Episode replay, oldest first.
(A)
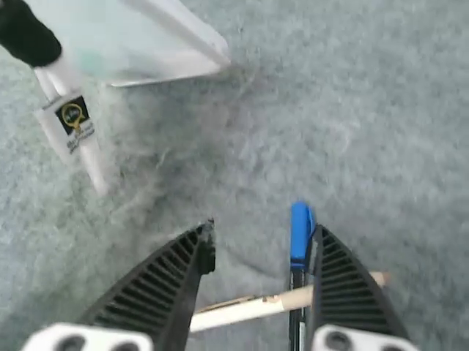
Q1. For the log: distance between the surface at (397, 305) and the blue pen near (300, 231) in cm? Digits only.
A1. 7.5

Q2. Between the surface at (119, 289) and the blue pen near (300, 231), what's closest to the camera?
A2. surface at (119, 289)

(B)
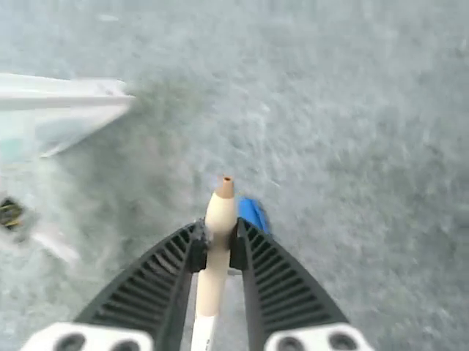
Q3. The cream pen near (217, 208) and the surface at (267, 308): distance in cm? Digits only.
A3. 4.6

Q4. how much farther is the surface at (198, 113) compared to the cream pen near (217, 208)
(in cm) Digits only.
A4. 17.6

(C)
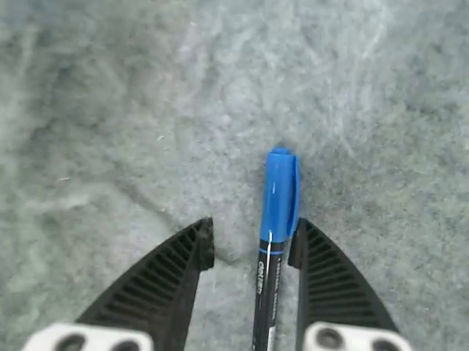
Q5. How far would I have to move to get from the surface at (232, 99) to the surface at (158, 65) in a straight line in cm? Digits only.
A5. 3.6

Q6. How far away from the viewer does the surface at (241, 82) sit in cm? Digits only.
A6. 14.7

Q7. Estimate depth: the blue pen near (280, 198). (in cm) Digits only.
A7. 14.2

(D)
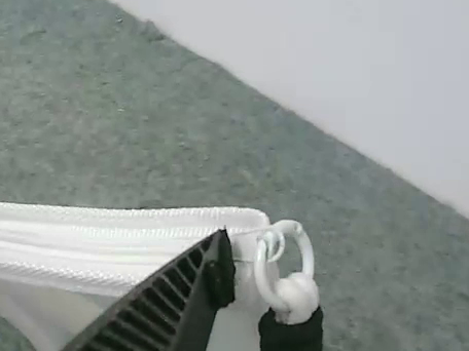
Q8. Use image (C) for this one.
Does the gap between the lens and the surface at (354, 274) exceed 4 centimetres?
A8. Yep

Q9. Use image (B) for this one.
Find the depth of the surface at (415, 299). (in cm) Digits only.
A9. 22.1

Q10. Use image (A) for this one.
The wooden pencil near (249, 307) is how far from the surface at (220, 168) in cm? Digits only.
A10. 10.8

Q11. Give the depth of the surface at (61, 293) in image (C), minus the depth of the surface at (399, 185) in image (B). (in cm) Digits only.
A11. -7.5

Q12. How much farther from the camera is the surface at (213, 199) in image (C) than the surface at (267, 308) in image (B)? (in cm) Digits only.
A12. 6.5

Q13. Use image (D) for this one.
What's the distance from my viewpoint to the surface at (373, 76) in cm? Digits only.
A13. 41.1

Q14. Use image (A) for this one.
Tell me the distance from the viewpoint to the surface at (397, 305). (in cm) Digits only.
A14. 21.0

